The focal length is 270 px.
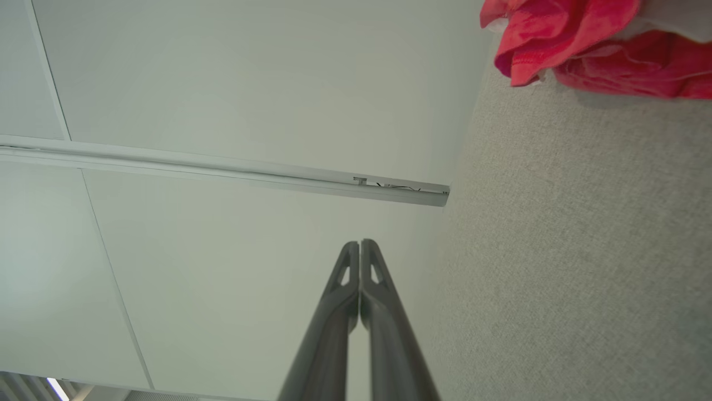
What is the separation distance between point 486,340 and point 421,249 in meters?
0.60

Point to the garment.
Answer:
(589,49)

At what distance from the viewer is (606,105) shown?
0.520 ft

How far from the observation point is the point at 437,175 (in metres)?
0.74

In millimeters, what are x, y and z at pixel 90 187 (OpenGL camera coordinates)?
(-758, 98, -764)

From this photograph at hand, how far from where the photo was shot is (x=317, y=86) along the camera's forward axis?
0.65 m

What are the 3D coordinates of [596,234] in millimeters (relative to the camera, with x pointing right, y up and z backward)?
(141, -7, -155)

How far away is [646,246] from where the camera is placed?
0.418ft

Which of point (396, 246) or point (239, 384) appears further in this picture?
point (239, 384)

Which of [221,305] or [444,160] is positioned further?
[221,305]

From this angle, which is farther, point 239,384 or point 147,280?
point 239,384

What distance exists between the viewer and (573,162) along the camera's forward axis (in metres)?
0.18

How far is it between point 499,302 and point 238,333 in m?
1.00

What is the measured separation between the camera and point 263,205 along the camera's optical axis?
78.9cm

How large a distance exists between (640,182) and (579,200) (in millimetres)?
36

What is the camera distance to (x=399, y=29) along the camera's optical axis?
1.963 ft

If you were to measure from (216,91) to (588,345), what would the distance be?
2.601 ft

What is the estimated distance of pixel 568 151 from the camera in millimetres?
185
